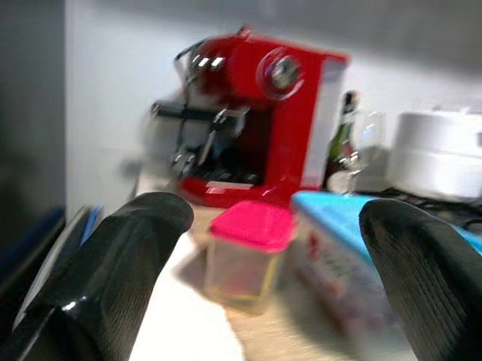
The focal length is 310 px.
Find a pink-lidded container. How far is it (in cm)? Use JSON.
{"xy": [253, 232], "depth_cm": 24.2}
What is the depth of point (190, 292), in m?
0.264
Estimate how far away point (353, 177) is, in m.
0.642
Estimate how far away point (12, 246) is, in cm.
36.5
